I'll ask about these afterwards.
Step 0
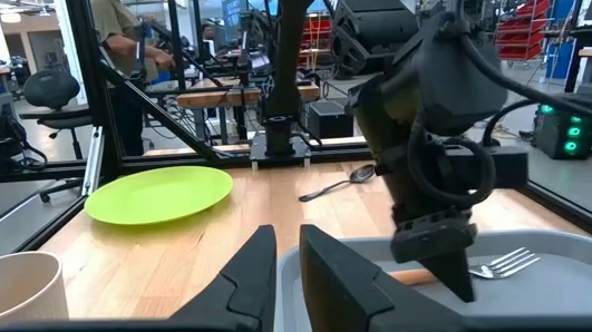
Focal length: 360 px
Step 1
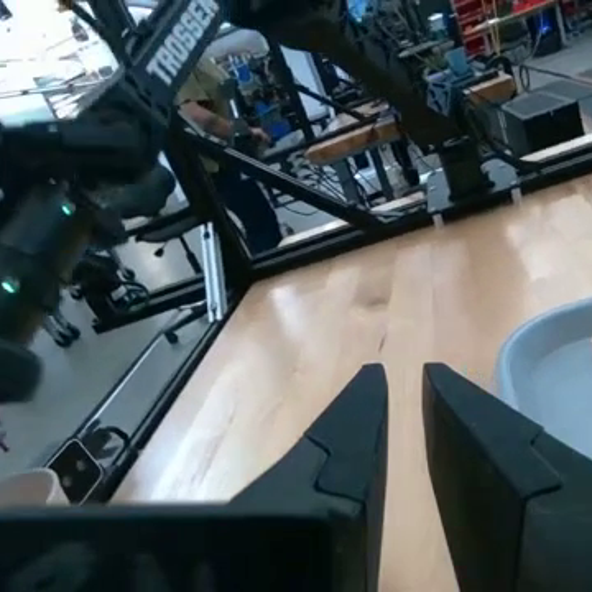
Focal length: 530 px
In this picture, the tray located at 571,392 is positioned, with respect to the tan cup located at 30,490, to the right.
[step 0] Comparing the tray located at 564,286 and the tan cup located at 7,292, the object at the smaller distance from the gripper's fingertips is the tan cup.
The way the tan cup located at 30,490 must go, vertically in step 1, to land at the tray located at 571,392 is up.
